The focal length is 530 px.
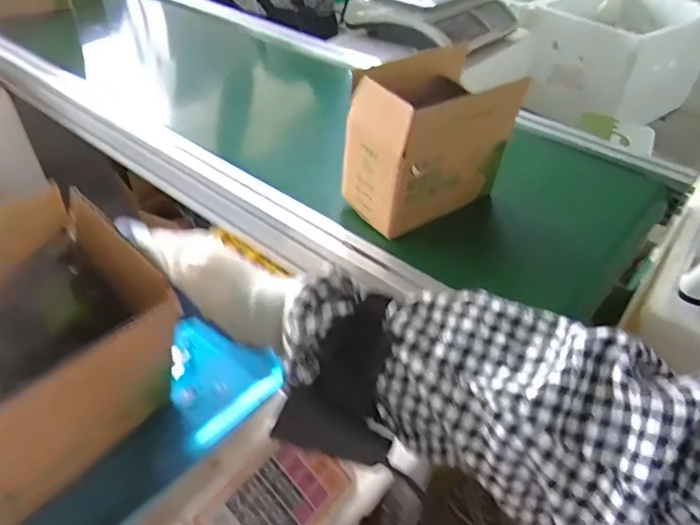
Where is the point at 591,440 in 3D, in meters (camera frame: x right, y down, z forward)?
(0.113, 0.083, 0.248)

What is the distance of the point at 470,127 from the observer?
60.5 centimetres

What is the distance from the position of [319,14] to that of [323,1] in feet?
0.13

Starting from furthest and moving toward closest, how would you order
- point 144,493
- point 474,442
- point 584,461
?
point 144,493 > point 474,442 > point 584,461

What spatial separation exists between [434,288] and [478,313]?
0.28 metres

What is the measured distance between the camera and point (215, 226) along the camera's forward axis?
784 millimetres

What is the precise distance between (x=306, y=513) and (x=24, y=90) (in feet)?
3.56

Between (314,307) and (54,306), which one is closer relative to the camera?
(314,307)

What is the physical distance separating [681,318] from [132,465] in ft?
2.04

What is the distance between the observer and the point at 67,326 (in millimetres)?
340

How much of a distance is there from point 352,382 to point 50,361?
0.639ft

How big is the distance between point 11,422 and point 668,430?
316 millimetres

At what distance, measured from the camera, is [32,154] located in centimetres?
119.1

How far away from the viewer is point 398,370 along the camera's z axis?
29.1 centimetres

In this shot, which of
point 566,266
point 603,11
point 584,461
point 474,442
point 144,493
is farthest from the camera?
point 603,11

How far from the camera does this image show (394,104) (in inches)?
21.79

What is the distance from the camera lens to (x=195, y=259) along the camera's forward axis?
0.33 metres

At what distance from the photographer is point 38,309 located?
33.3 centimetres

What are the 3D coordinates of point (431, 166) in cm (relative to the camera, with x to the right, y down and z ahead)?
(9.6, -11.3, 62.2)

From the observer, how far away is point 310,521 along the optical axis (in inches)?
17.30

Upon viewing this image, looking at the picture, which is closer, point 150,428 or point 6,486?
point 6,486

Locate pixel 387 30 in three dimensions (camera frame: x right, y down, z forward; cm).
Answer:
(10.2, -63.3, 143.9)

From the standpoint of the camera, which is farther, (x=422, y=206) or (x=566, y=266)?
(x=566, y=266)
